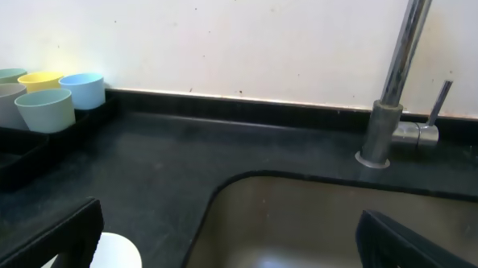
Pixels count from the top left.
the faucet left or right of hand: Right
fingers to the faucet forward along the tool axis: 25 centimeters
